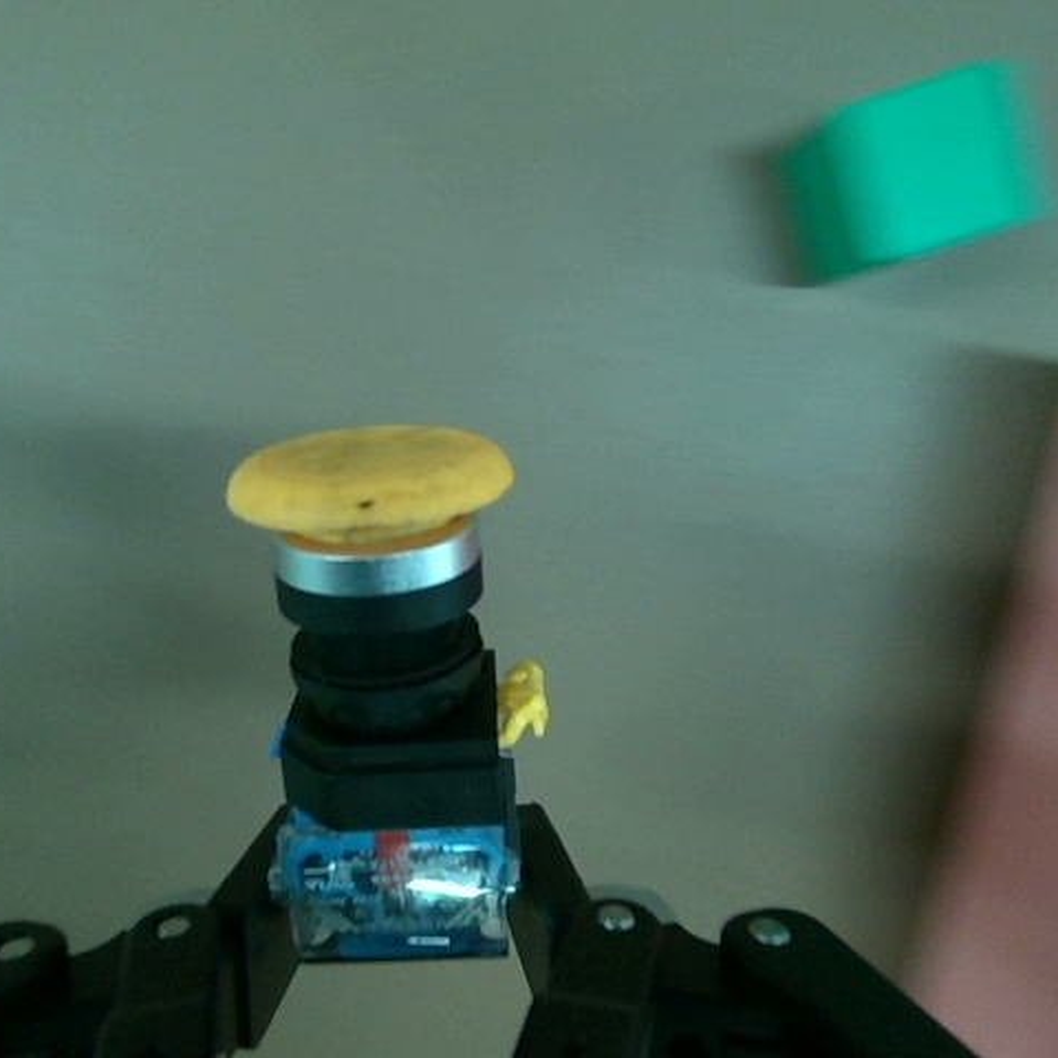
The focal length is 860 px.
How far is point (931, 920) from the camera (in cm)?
34.0
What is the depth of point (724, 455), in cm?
31.9
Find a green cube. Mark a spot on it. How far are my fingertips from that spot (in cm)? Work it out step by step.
Where the fingertips would meet: pixel (411, 843), depth ≈ 16.4 cm
Green cube: pixel (915, 170), depth ≈ 25.8 cm
Forward = object depth - fingertip depth = 25.8 - 16.4 = 9.4 cm
Right of the fingertips ≈ 14.8 cm
Down from the fingertips ≈ -17.0 cm
Distance = √(forward² + right² + down²) = √(9.4² + 14.8² + (-17.0)²) = 24.4 cm
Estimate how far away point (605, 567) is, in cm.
32.4
